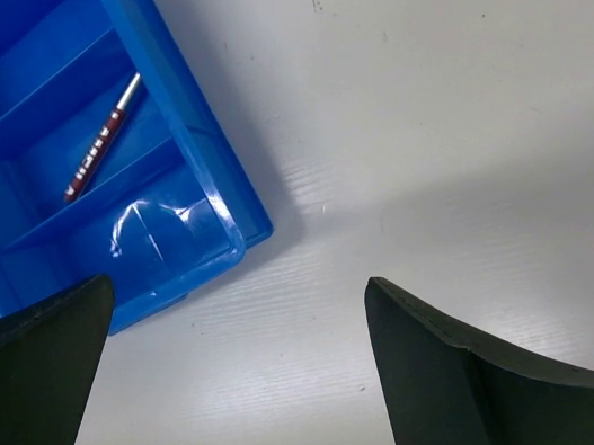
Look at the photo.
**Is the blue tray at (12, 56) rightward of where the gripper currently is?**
No

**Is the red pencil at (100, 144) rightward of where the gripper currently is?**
No

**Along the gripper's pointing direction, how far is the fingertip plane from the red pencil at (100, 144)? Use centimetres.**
19.4 cm

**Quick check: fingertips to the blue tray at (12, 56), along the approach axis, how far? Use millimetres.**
273 mm

